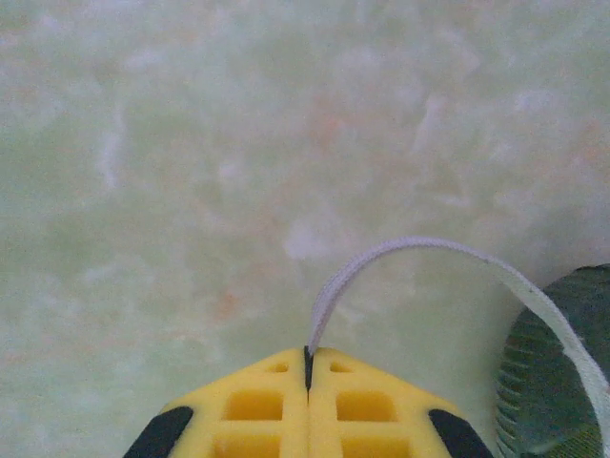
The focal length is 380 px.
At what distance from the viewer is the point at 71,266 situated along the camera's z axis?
166 millimetres

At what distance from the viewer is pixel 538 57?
0.557ft

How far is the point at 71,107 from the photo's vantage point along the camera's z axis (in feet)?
0.579

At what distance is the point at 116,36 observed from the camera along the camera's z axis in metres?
0.181

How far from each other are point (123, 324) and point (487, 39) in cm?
20.9

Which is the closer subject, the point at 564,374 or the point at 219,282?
the point at 564,374

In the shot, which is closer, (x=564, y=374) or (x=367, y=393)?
(x=367, y=393)

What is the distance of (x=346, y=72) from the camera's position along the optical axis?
0.173 meters

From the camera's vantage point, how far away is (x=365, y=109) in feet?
0.558

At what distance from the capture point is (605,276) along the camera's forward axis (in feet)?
0.411

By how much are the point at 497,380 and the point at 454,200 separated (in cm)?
7.6

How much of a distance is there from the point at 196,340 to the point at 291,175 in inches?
3.24

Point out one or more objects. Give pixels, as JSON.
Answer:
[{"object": "white lace", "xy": [411, 242]}]

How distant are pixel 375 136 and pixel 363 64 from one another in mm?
36

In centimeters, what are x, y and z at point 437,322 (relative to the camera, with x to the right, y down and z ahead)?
(5.6, 3.9, 15.6)

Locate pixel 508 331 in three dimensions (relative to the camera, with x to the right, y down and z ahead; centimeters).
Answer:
(8.4, 4.3, 15.4)

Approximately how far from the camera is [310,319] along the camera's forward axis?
15.8 cm

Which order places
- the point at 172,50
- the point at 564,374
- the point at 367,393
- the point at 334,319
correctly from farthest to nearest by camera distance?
the point at 172,50
the point at 334,319
the point at 564,374
the point at 367,393
